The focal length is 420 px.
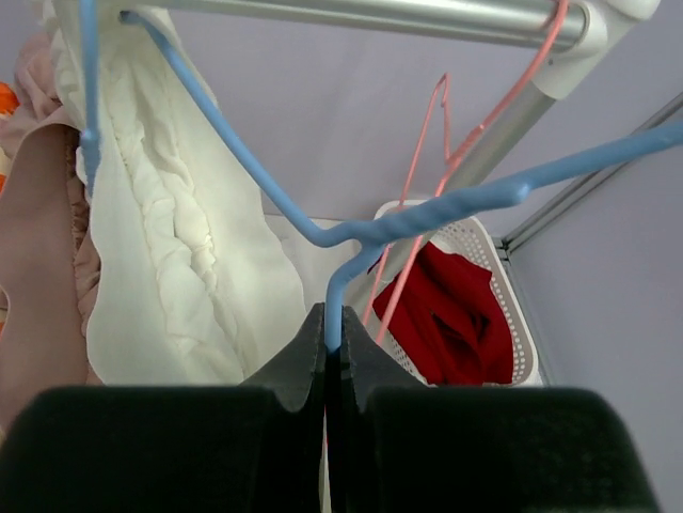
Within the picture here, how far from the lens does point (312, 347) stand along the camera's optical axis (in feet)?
0.330

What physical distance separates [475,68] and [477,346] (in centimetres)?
38.7

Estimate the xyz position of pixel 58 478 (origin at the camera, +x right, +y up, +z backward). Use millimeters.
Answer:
(-21, -16, -30)

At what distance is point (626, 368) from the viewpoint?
70.2 cm

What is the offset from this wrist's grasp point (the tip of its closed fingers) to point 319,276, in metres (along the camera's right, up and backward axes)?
(-0.038, -0.008, -0.558)

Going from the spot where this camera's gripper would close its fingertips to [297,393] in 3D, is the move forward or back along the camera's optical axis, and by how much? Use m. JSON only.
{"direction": "back", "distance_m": 0.076}

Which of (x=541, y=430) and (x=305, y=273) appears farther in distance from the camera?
(x=305, y=273)

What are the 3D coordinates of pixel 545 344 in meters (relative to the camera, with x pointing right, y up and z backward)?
(0.418, -0.174, -0.853)

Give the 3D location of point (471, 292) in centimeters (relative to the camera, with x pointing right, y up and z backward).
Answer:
(19.7, -4.9, -63.9)

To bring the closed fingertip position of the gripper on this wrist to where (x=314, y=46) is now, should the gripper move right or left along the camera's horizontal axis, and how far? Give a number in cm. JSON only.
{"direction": "left", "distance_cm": 3.0}

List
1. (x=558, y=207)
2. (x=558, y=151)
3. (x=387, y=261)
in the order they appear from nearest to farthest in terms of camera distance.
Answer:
1. (x=387, y=261)
2. (x=558, y=151)
3. (x=558, y=207)

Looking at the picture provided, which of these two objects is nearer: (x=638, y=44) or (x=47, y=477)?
(x=47, y=477)

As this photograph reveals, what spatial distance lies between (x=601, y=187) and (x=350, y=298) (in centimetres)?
55.8

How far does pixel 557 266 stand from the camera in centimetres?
83.5

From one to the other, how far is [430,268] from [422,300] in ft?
0.183

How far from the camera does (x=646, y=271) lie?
0.680 meters

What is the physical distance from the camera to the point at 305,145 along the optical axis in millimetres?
599

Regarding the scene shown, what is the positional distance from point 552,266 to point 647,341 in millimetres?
223

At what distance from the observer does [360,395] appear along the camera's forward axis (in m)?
0.071

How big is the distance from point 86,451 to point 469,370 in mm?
619

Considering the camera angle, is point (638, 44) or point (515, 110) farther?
point (638, 44)

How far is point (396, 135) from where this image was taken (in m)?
0.607

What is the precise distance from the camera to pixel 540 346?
2.777 ft

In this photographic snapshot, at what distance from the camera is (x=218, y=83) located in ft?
1.601

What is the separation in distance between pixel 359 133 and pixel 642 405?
635 millimetres

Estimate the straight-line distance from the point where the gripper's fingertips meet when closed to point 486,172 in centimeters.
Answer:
19.4

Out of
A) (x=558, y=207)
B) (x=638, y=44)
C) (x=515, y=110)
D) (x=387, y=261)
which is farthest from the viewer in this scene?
(x=558, y=207)
